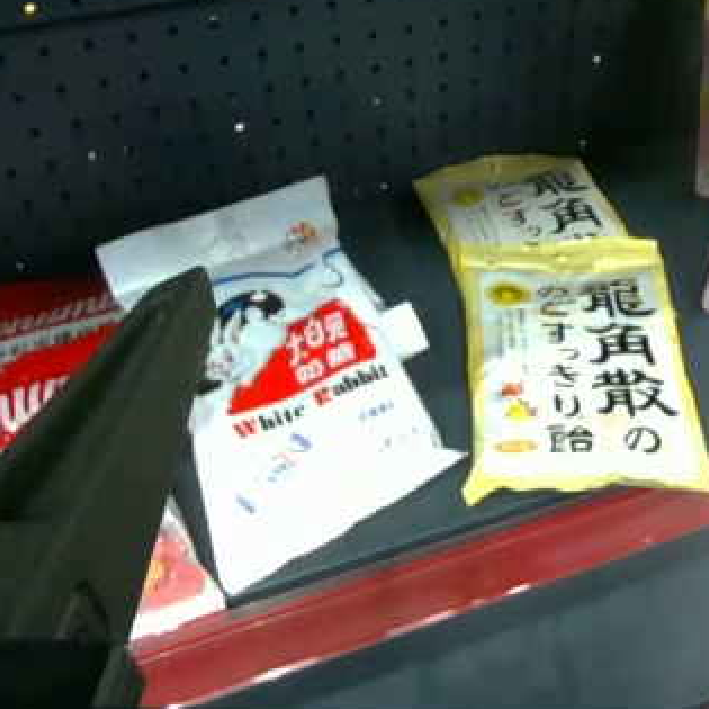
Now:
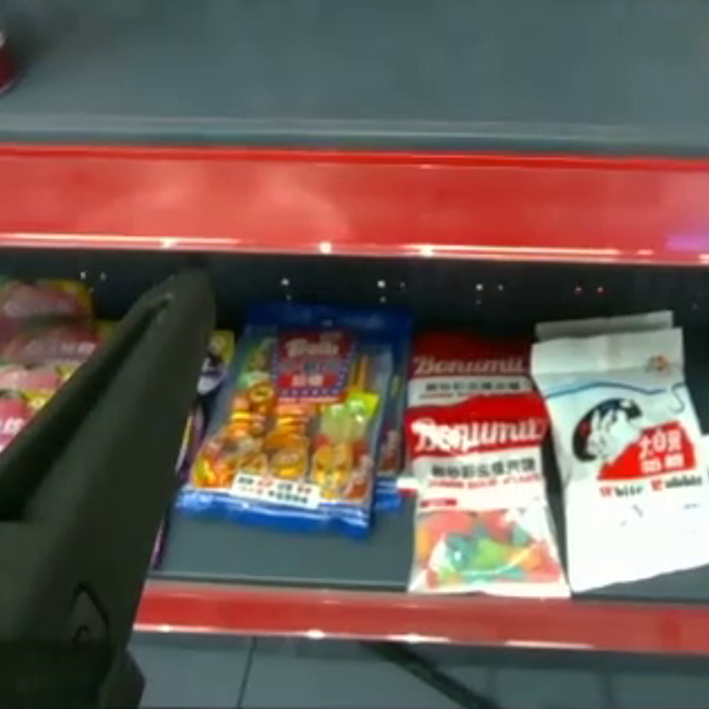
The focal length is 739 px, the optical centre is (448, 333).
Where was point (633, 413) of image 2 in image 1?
[272, 306]
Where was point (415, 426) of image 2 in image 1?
out of view
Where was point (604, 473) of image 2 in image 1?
[238, 403]
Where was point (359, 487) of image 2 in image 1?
out of view
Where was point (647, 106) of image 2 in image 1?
out of view
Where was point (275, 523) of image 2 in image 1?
out of view
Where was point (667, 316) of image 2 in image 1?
[316, 181]
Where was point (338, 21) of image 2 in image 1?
out of view
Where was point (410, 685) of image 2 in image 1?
out of view
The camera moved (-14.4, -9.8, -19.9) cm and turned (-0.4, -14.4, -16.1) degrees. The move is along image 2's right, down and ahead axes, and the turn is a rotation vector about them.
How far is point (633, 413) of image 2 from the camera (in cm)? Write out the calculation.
In image 1: (272, 306)
Lens distortion: small
Without the rotation = (272, 306) rotated by (0.4, 14.4, 16.1) degrees = (473, 281)
Disparity in x = 473 - 633 = -160 px
Pixels from centre = 473 - 448 = 25 px
Depth = (focal length × move right - pixels from centre × move ahead) / disparity = (739 × (-14.4) - 25 × (-19.9)) / (-160) = (-10641.6 - (-497.5)) / (-160) = -10144.1 / (-160) = 63.4 cm
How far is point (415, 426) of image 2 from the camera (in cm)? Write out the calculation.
In image 1: out of view, so can't triangulate
Estimated depth ≈ 63.3 cm
